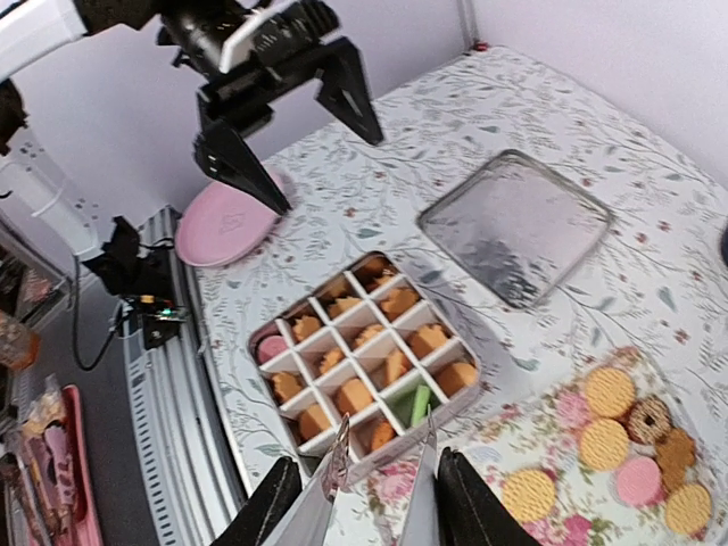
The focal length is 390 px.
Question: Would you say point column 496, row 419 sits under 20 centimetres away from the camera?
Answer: No.

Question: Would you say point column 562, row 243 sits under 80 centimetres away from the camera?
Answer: Yes.

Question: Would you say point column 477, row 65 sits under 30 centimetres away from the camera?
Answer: No.

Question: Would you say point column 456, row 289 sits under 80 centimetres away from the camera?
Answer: Yes.

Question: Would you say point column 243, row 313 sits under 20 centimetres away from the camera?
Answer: No.

